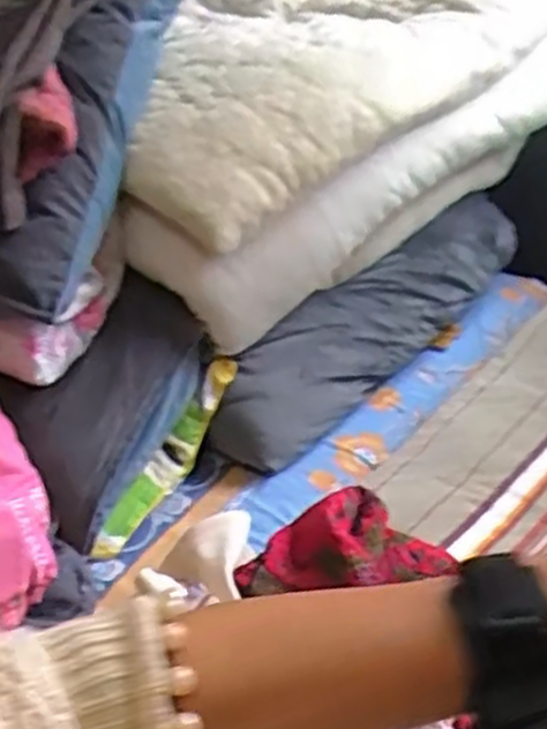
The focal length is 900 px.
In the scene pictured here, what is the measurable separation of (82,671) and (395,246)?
112.8cm

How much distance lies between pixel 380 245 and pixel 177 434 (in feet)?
1.314

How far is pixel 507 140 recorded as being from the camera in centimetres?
138.5

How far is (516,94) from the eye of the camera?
1.355 m

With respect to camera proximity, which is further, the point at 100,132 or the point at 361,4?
the point at 361,4

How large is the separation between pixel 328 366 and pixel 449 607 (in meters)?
0.983

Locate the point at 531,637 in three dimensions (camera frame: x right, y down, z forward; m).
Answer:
(0.089, 0.094, 0.299)

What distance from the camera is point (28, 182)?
3.658ft

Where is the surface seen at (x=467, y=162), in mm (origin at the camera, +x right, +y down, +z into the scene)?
(286, -295, 1347)

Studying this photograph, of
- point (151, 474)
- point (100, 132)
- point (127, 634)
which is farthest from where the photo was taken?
point (151, 474)

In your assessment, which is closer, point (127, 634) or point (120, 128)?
point (127, 634)

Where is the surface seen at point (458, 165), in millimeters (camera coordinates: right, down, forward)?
(269, -286, 1329)

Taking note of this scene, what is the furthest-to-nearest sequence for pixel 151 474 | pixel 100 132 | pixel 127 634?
pixel 151 474 > pixel 100 132 > pixel 127 634

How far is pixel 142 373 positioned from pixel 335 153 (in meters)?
0.378

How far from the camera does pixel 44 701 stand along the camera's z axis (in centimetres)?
27.7

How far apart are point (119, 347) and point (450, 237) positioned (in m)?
0.539

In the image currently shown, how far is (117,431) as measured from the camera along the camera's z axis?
1.171 meters

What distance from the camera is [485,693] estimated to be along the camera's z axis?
310 mm

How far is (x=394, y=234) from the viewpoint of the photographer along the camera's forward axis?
1.319 meters

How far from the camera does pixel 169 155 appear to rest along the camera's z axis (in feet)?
3.839

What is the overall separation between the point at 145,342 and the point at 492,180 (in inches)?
23.52

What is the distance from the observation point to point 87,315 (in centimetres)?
119.0

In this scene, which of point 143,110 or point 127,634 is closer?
point 127,634
